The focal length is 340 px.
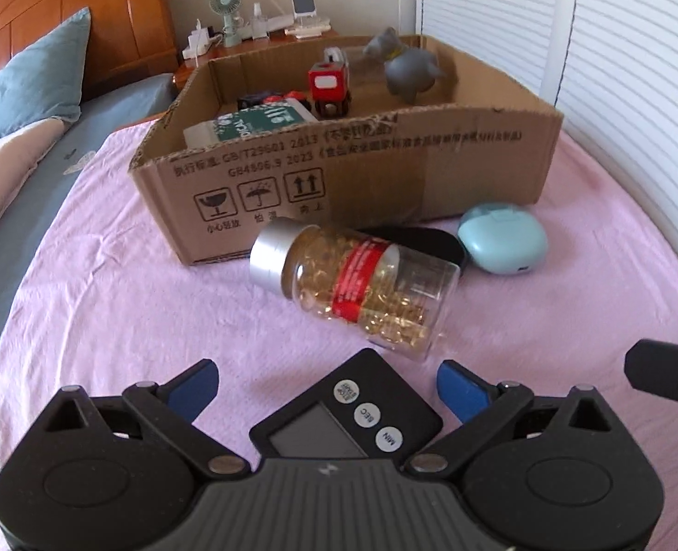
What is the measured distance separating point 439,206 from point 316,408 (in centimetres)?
13.5

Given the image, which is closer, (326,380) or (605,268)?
(326,380)

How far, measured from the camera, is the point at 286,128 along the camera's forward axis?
0.146 metres

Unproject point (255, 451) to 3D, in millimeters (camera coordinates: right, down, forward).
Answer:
(-36, 76, 132)

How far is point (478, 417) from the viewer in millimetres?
75

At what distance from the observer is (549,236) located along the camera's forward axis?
0.202m

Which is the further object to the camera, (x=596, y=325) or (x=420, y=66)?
(x=420, y=66)

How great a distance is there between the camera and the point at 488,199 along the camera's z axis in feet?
0.656

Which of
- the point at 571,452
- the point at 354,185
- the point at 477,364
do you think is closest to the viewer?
the point at 571,452

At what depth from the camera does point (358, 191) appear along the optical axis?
0.180 metres

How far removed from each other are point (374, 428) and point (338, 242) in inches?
3.10

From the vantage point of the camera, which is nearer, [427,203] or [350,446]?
[350,446]

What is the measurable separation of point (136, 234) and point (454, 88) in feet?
1.022

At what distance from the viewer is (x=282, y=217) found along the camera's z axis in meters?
0.166

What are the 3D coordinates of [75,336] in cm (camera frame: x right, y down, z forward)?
(-16.9, 3.9, 17.0)

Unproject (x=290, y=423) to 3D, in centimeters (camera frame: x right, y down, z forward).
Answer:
(-2.0, 6.2, 13.3)

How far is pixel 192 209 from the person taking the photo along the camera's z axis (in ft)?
0.546

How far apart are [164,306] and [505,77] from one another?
0.280 metres

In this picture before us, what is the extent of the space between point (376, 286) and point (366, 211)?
0.231 feet

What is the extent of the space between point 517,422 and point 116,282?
0.766 ft

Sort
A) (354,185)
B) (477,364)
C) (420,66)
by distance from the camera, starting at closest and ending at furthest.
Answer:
(477,364), (354,185), (420,66)

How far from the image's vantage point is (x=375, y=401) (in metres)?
0.136

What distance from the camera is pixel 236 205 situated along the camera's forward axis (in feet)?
0.561
